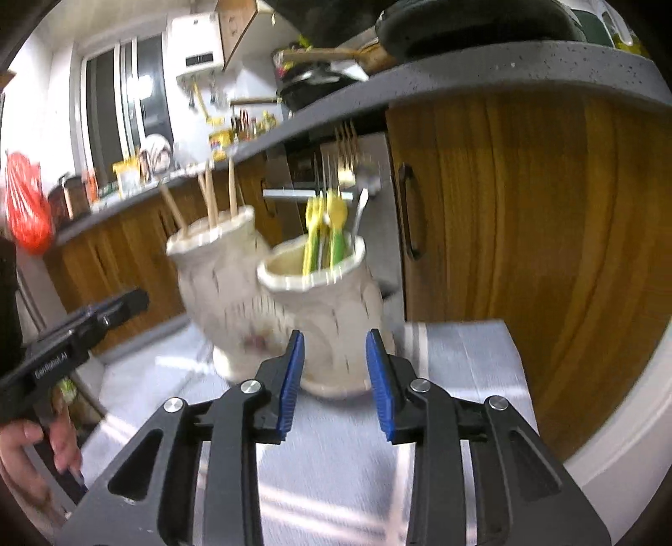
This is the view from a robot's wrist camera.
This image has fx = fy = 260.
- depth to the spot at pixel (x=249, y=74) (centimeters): 124.3
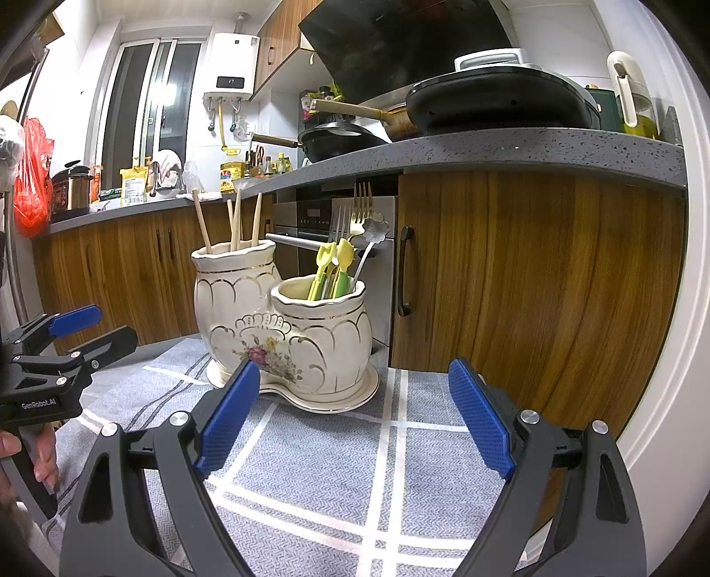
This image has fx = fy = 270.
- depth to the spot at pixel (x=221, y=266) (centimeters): 20.5
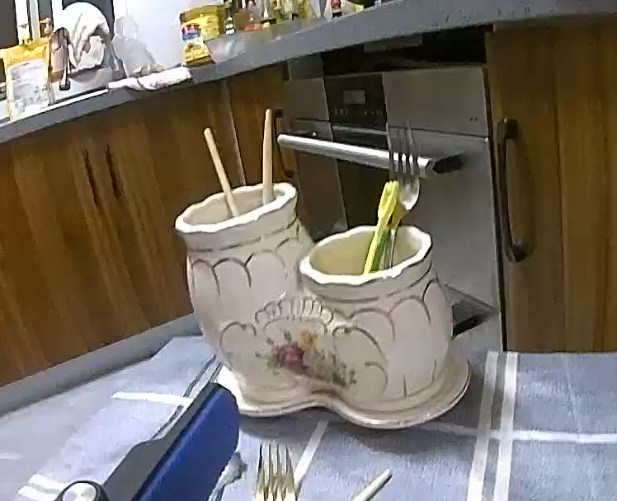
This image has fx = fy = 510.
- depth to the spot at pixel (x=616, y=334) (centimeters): 40.4
